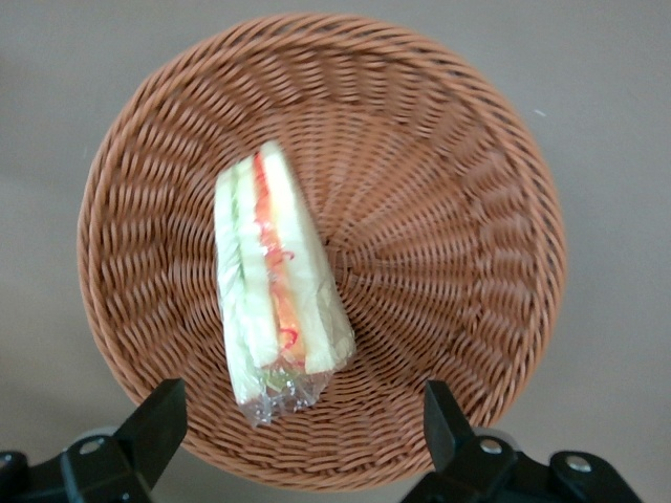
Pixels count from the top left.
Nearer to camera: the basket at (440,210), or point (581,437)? the basket at (440,210)
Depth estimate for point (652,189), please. 28.1 centimetres
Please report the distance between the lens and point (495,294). 26.8 centimetres
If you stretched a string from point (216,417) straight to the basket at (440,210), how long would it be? 21.2 centimetres
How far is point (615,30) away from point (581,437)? 29.4 centimetres
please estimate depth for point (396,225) 27.4 centimetres
